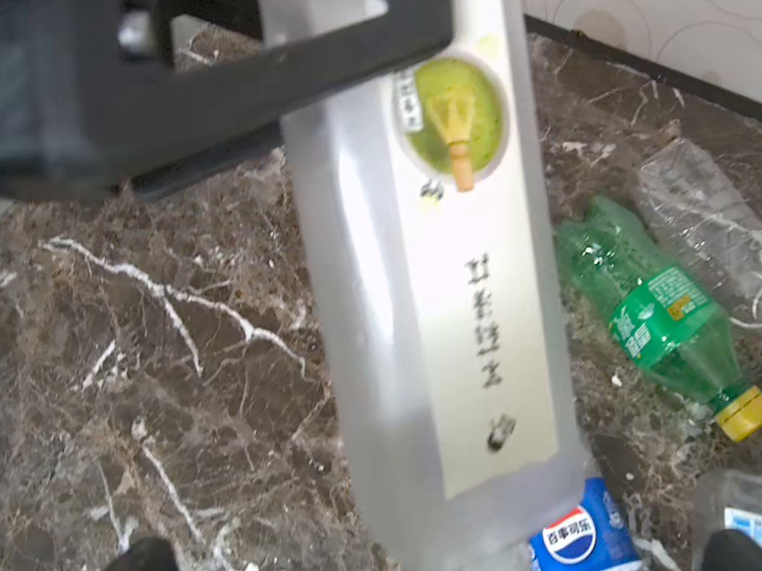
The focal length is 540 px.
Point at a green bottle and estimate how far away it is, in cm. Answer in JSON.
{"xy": [670, 326], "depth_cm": 31.8}
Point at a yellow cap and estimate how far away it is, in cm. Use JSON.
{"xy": [751, 410], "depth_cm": 30.3}
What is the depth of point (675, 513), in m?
0.325
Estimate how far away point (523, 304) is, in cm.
13.5
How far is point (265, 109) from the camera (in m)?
0.101
